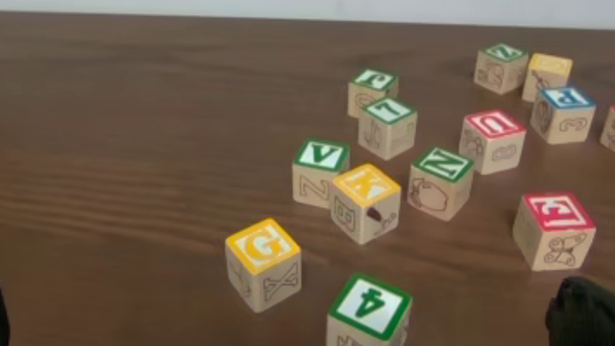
the yellow block at (262,246) offset from fingertips along pointing direction = 15.9 centimetres
sideways offset of the yellow block at (262,246) from fingertips = 0.4 centimetres to the left
